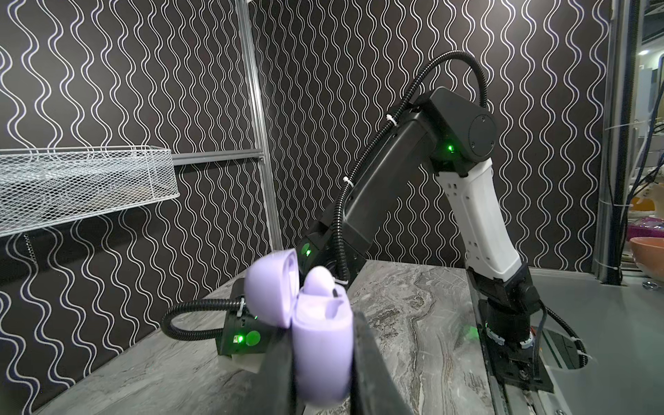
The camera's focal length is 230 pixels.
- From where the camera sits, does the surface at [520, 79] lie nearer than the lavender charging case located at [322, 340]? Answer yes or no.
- no
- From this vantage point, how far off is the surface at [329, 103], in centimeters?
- It's roughly 81.8 centimeters from the lens.
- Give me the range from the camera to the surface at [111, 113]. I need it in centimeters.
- 56.0 centimeters from the camera.
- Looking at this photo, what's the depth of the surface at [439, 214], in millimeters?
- The depth is 727 millimeters.
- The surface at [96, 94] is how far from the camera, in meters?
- About 0.535 meters from the camera.
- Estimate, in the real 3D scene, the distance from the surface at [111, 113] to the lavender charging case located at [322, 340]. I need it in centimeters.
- About 74.8 centimeters.
